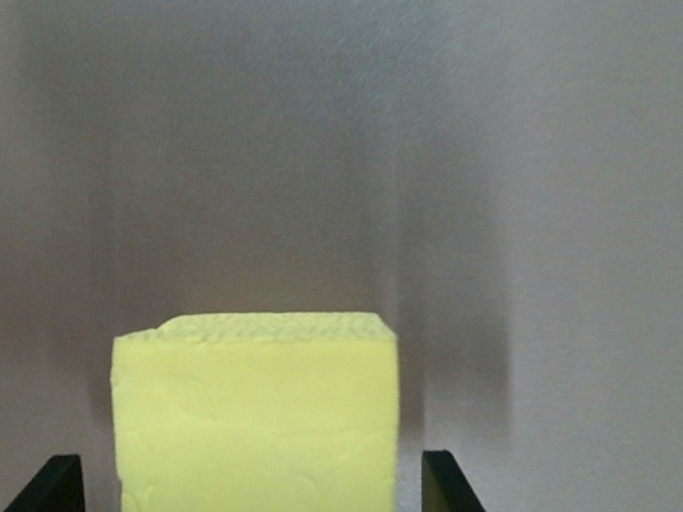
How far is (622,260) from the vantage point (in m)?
0.177

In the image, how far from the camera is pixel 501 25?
177 mm

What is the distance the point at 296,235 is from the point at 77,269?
70 millimetres

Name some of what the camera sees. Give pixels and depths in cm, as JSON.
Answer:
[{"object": "yellow block", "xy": [256, 462], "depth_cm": 11.3}]

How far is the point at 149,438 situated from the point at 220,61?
4.58 inches

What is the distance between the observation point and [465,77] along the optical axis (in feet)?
0.580

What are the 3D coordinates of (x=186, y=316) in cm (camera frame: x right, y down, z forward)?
(-4.8, 1.9, 17.3)

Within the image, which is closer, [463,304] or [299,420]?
[299,420]

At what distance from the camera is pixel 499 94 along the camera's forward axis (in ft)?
0.581

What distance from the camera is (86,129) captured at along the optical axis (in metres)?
0.175

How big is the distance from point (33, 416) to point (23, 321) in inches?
1.20

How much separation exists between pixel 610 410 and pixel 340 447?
0.335 ft

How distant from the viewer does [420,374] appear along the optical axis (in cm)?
17.6

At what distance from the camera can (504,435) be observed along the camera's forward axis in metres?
0.176

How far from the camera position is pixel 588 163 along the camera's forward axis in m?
0.177

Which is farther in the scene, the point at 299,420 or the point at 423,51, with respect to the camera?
the point at 423,51

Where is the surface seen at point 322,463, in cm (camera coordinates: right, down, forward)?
(-0.4, 4.1, 11.4)
